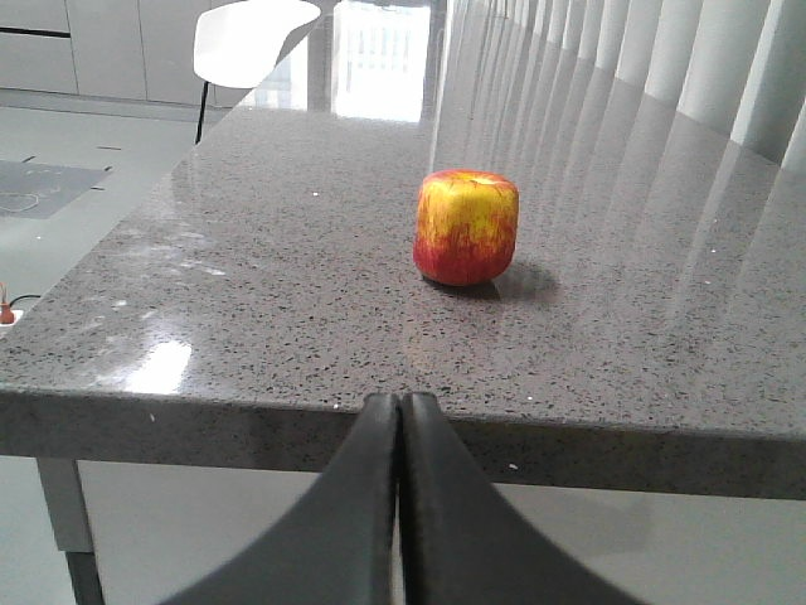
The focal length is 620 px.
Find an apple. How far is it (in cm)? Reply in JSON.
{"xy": [466, 227], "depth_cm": 36.2}
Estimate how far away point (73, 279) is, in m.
0.360
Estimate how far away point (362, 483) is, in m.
0.084
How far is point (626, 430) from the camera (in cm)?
28.7
